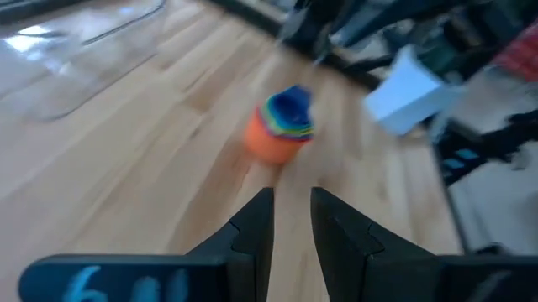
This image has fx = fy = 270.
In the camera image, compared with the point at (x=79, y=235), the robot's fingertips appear higher.
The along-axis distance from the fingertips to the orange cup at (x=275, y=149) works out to 9 inches.
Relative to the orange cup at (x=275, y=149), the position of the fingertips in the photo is lower.
